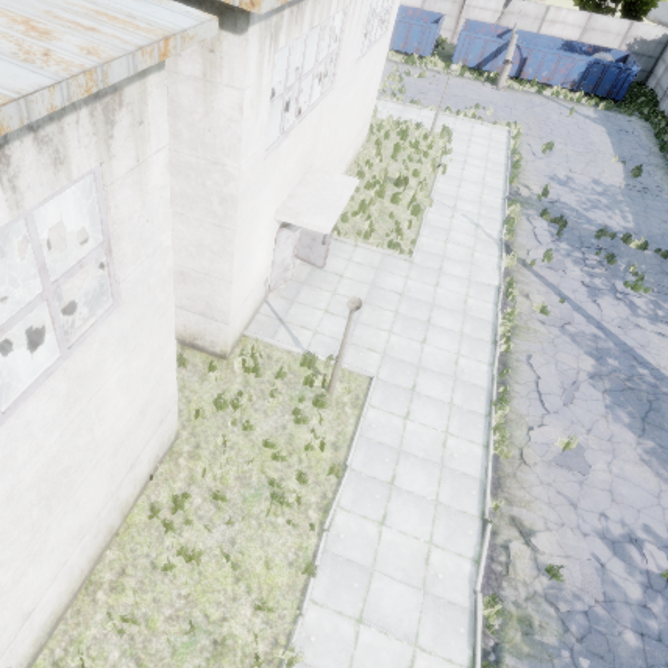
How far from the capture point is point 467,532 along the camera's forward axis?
1076cm

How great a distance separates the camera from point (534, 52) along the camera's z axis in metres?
36.5

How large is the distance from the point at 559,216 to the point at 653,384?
9.66m

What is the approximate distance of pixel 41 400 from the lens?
5427 mm

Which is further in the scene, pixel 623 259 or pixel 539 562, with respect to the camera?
pixel 623 259

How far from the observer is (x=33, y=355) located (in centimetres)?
1020

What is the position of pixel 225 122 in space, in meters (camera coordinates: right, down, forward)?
(-1.99, -3.78, 8.87)

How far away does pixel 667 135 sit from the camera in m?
33.7

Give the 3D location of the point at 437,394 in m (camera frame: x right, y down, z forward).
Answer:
(2.63, 1.60, 13.55)

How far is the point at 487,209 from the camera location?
22.0 meters

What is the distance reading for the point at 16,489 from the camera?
5463 millimetres

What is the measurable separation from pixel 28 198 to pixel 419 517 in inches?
371

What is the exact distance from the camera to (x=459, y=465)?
1199 cm

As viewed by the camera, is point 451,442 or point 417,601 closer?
point 417,601

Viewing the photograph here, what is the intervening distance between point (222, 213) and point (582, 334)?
40.2 ft

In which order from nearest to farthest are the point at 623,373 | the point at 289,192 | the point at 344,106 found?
the point at 289,192, the point at 623,373, the point at 344,106

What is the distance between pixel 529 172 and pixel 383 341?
15.8 metres

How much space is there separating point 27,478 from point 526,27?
1885 inches

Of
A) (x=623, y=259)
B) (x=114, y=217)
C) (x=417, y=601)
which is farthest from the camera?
(x=623, y=259)

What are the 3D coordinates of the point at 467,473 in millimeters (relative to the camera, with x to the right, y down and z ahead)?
(2976, 3224, 11872)

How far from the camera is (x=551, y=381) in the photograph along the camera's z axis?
48.6 feet

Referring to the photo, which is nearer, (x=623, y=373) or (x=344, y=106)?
(x=623, y=373)

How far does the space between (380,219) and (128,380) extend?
14.2 meters
